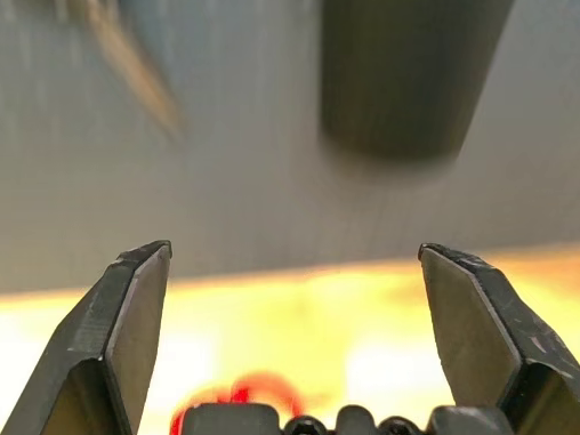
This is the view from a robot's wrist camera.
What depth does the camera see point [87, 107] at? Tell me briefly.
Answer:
Maybe 9.8 inches.
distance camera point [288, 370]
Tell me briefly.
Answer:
That's 13.2 inches.
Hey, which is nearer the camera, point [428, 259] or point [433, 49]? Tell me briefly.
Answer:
That's point [428, 259].
